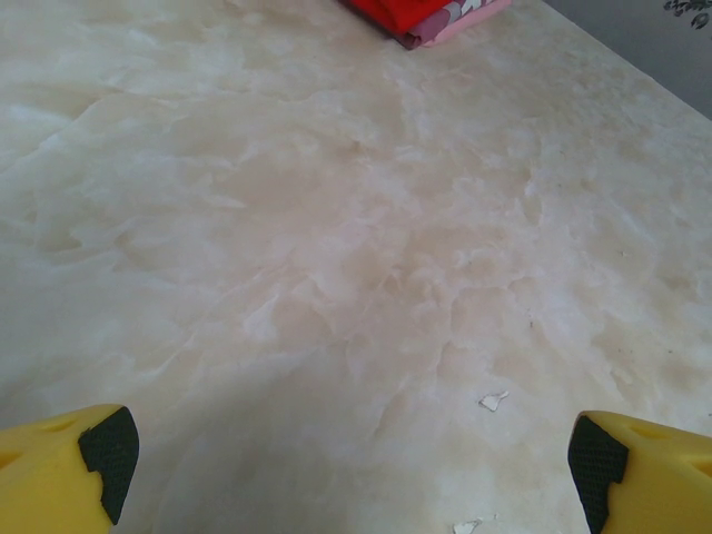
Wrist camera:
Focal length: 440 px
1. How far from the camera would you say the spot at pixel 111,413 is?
8.7 centimetres.
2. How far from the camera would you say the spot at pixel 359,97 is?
28.0 centimetres.
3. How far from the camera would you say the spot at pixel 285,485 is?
14.6 centimetres.
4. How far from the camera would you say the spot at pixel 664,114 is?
40.5 centimetres.
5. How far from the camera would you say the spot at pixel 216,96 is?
24.2 centimetres.
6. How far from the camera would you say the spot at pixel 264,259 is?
19.3 centimetres.
